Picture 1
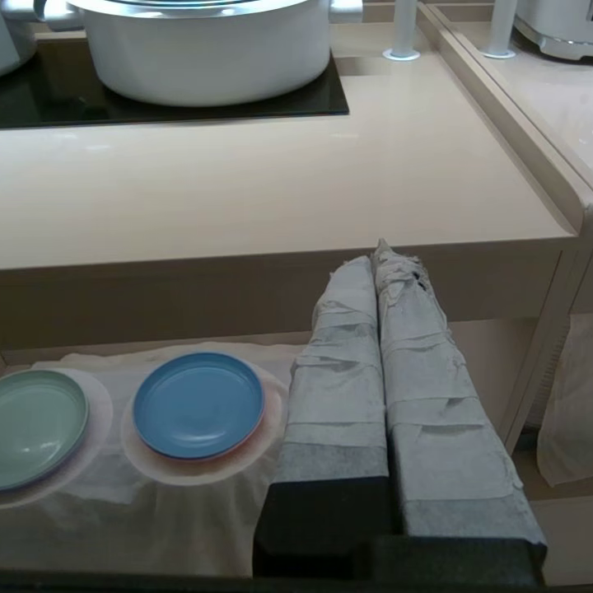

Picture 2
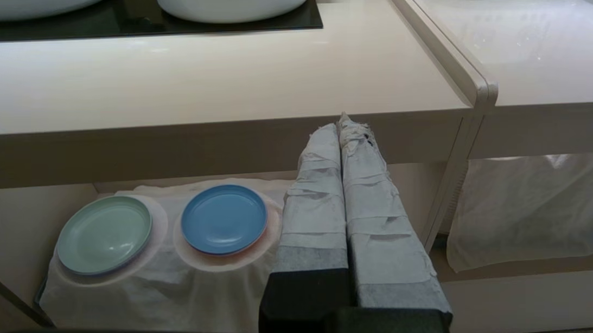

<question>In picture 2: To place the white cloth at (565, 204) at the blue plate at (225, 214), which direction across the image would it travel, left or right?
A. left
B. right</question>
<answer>A</answer>
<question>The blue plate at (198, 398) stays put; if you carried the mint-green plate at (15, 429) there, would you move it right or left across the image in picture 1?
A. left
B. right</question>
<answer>B</answer>
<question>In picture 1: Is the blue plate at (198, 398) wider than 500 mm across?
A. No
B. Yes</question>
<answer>A</answer>
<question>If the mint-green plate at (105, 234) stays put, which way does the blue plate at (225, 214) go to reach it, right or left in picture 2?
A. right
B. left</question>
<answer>B</answer>
